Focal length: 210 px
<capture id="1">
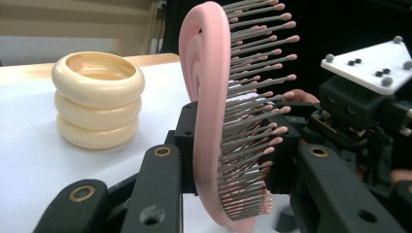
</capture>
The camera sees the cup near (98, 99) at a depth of 228 millimeters.
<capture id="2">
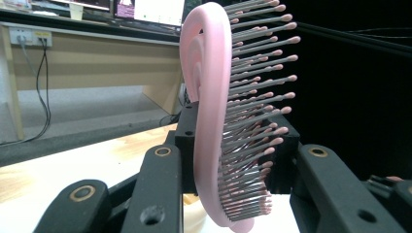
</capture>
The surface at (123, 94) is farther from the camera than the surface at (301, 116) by 1012 millimeters.
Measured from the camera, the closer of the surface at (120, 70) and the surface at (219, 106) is the surface at (219, 106).
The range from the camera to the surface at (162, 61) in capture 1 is 624 millimeters.
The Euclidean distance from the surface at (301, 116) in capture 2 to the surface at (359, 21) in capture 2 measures 511 millimeters.
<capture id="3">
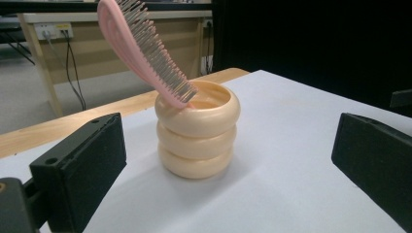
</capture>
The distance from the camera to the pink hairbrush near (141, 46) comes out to 162 millimeters.
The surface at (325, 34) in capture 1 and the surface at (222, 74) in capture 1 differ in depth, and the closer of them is the surface at (222, 74) in capture 1.
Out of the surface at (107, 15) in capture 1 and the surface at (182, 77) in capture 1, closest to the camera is the surface at (182, 77) in capture 1.
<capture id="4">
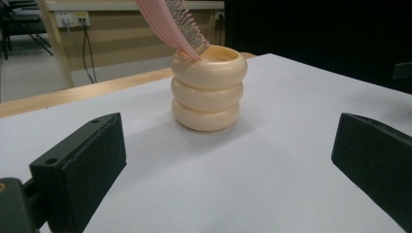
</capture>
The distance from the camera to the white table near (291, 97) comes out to 411 millimeters.
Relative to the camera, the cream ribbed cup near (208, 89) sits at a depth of 262 millimeters.
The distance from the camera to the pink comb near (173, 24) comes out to 203 millimeters.
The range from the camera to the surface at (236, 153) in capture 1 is 85 millimeters.
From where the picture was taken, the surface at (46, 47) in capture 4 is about 2728 millimeters away.
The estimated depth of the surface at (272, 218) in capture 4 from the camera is 193 millimeters.
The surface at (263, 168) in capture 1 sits 88 millimeters from the camera.
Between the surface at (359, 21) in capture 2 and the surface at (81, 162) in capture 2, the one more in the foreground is the surface at (81, 162) in capture 2.
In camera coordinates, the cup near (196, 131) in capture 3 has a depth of 223 millimeters.
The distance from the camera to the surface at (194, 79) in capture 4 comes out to 254 millimeters.
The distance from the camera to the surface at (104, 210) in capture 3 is 226 millimeters.
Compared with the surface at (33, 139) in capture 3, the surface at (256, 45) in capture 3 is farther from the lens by 986 millimeters.
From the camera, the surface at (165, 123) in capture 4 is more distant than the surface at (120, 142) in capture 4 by 227 millimeters.
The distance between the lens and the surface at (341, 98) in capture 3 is 493 millimeters.
